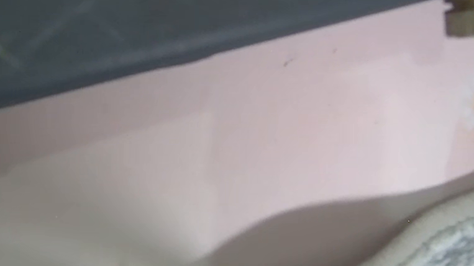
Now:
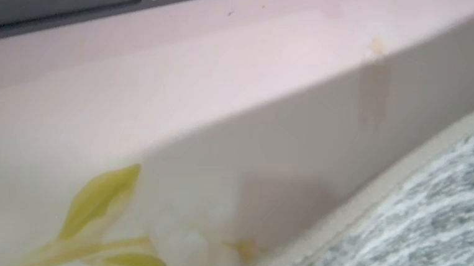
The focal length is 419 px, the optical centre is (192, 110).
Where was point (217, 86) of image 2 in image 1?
[259, 171]
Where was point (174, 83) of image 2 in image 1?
[198, 171]
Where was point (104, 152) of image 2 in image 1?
out of view
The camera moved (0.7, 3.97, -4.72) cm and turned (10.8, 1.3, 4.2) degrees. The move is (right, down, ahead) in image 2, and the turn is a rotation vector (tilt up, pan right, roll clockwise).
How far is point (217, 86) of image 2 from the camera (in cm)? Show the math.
Match in image 1: (259, 171)
Lens distortion: small
Corrected for the turn = (259, 171) rotated by (-10.8, -1.3, -4.2) degrees = (260, 249)
Disparity in y = 249 - 86 = 163 px
Pixels from centre = 249 - 110 = 139 px
Depth = (focal length * move down - pixels from centre * move ahead) / disparity = (419 * 3.97 - 139 * (-4.72)) / 163 = (1663.43 - (-656.08)) / 163 = 2319.51 / 163 = 14.2 cm
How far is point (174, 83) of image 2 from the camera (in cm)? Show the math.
Match in image 1: (198, 171)
Lens distortion: small
Corrected for the turn = (198, 171) rotated by (-10.8, -1.3, -4.2) degrees = (196, 255)
Disparity in y = 255 - 83 = 172 px
Pixels from centre = 255 - 110 = 145 px
Depth = (focal length * move down - pixels from centre * move ahead) / disparity = (419 * 3.97 - 145 * (-4.72)) / 172 = (1663.43 - (-684.4)) / 172 = 2347.83 / 172 = 13.7 cm
